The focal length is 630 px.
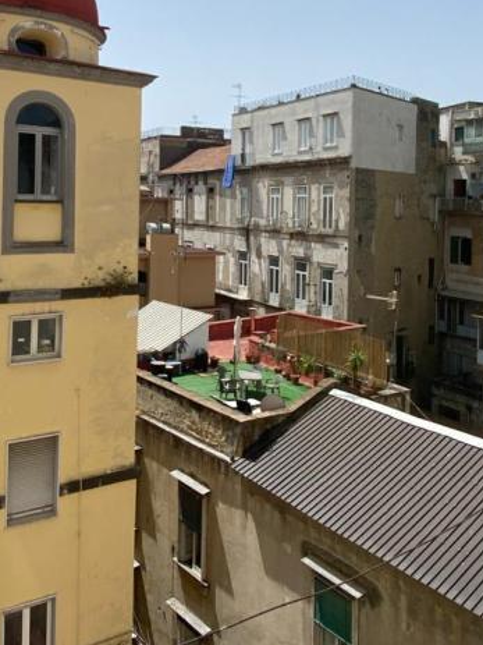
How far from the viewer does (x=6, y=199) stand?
10001 mm

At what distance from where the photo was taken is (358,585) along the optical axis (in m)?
12.3

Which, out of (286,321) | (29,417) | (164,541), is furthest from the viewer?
(286,321)

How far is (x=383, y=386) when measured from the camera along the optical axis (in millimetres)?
18069

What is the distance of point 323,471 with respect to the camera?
45.0 feet

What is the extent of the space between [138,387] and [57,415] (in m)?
6.41

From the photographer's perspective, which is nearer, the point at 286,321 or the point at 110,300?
the point at 110,300

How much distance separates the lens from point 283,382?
1875 cm

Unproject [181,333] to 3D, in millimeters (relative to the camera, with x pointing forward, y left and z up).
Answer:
(19447, 1841, -247)

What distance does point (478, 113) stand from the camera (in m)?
39.1

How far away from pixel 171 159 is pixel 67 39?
36939 millimetres

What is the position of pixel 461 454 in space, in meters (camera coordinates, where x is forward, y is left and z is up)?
(13.09, -4.12, -2.37)

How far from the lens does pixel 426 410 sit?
1579 inches

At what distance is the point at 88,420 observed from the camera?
1175 centimetres

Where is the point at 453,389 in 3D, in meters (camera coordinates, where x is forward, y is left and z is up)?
(37.70, -11.66, -3.39)

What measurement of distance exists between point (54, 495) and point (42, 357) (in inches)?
97.7

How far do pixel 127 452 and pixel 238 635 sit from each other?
5.50m

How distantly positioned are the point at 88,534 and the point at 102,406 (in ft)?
7.51

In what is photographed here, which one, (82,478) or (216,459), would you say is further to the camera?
(216,459)

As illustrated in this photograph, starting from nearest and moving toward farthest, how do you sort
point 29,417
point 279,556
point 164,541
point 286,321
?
point 29,417 < point 279,556 < point 164,541 < point 286,321

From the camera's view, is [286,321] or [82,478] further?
[286,321]

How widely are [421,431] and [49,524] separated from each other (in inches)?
293

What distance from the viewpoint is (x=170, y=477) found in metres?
16.9
